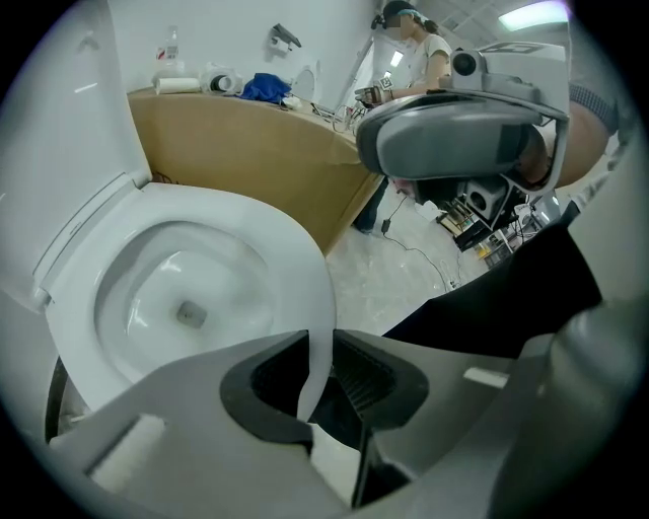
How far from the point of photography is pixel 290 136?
17.8 centimetres

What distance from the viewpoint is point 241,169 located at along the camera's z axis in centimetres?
22.6

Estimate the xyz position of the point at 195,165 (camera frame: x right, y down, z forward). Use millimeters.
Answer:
(-253, -183, 229)

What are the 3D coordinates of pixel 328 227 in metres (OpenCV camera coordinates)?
(0.014, -0.054, 0.285)

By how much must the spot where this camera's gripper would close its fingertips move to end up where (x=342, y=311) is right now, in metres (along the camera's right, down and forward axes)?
(0.105, 0.236, 0.650)

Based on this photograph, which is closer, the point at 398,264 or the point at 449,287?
the point at 398,264

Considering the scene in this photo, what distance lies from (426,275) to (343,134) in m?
1.507

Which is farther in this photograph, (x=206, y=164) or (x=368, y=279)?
(x=368, y=279)

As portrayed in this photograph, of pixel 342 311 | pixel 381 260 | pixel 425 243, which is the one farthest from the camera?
pixel 425 243

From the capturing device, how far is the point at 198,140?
192 mm

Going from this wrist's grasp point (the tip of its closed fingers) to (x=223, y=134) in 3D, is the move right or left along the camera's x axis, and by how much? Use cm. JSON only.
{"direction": "left", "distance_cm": 16.7}

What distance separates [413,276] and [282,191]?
1.287m

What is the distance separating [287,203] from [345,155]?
0.126 meters

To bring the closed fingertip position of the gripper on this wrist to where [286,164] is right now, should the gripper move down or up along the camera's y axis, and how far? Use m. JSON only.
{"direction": "up", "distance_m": 0.193}

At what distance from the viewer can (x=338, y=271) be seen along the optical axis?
0.887 m

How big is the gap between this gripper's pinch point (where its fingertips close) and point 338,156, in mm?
203

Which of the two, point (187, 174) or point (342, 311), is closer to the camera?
point (187, 174)

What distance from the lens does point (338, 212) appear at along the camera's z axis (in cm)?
25.4

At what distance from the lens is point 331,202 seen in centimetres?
23.9

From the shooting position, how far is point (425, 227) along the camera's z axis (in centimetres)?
187.9

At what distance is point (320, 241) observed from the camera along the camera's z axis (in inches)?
12.51

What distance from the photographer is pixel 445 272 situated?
4.882 feet

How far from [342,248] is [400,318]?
599 millimetres

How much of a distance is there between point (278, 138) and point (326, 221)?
0.511ft

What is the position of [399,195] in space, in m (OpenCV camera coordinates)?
(1.202, -0.936, 2.093)

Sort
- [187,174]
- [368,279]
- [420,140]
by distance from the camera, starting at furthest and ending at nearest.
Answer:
[368,279] > [187,174] > [420,140]

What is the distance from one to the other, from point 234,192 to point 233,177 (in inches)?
1.16
